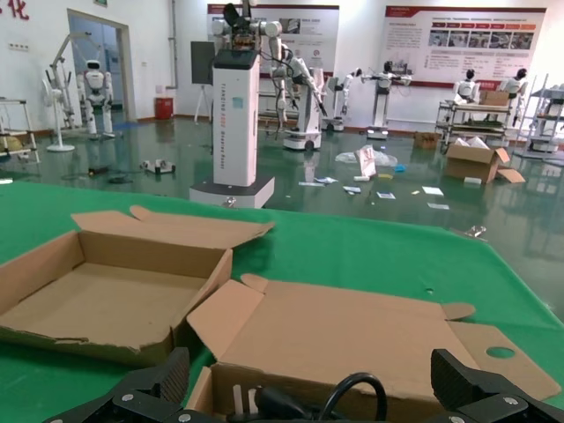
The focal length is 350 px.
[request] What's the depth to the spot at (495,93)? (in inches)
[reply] 232.0 in
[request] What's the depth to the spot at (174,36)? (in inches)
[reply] 273.3 in
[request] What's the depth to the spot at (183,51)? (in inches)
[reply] 273.8 in
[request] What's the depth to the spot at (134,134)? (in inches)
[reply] 238.0 in
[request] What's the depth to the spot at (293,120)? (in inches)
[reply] 236.3 in
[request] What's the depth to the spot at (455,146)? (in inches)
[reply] 180.1 in
